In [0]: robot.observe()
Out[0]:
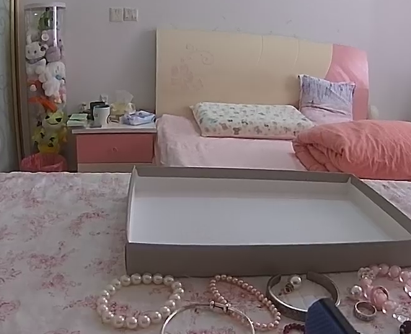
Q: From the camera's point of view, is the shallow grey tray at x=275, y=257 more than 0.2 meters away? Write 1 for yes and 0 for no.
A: 1
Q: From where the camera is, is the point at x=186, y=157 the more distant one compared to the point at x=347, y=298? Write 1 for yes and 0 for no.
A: 1
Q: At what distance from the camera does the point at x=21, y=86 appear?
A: roughly 2.20 meters
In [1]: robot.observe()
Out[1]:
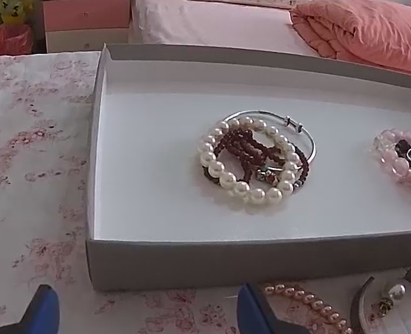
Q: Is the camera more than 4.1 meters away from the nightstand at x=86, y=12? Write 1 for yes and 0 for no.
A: 0
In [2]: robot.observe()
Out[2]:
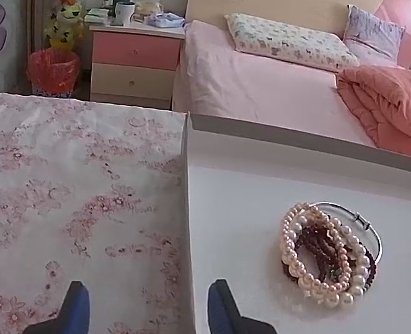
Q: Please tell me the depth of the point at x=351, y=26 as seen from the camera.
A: roughly 2.01 meters
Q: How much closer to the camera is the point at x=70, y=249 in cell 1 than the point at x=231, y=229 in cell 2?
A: 0.07 meters
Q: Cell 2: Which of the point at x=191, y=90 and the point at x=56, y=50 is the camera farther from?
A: the point at x=56, y=50
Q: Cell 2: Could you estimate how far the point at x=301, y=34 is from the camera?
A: roughly 1.88 meters
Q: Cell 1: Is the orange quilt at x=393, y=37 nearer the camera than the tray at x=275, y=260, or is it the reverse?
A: the tray
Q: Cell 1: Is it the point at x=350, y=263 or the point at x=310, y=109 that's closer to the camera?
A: the point at x=350, y=263
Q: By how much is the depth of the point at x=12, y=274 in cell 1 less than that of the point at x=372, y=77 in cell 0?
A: 2.46 meters
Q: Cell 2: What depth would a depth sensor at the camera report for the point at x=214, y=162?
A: roughly 0.30 meters
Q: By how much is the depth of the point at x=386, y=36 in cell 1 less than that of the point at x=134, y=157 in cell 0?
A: 1.01 meters
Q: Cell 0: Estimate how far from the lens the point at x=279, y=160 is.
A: roughly 1.71 meters
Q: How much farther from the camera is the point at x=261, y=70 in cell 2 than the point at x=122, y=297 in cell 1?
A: 1.38 meters
